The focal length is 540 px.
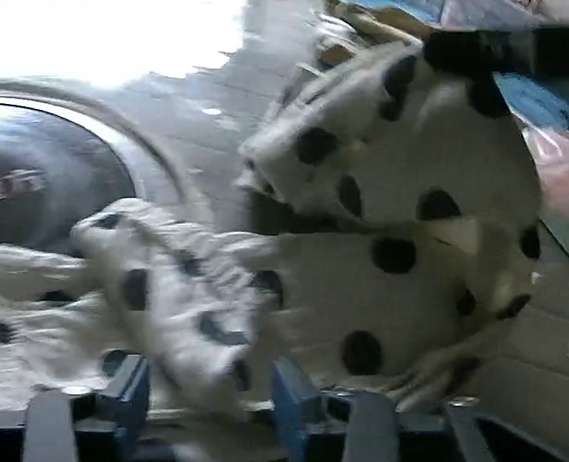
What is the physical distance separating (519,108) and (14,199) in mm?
1640

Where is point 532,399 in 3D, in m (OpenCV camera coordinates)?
(0.147, 0.095, 0.281)

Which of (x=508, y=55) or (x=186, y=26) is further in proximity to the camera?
(x=186, y=26)

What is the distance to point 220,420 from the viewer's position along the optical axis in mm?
187

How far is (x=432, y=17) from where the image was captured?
2130 mm

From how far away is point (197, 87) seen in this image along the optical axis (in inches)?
17.43

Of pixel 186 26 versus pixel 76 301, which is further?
pixel 186 26

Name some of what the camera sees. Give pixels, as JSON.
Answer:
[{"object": "spotted garment", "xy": [391, 235]}]

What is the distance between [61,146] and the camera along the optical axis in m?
0.338

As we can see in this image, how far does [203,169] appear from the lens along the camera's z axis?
1.167 feet

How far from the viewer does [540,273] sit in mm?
378

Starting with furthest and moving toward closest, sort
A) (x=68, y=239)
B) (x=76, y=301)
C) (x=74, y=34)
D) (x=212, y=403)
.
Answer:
(x=74, y=34) > (x=68, y=239) > (x=76, y=301) > (x=212, y=403)

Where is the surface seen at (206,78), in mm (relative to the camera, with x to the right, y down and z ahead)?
(-67, -134, 459)

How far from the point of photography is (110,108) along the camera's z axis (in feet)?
1.263

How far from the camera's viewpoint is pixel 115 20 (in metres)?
0.515

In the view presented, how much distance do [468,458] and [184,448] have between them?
0.131m

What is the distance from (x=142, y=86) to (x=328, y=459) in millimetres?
385

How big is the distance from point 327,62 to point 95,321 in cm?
42.1
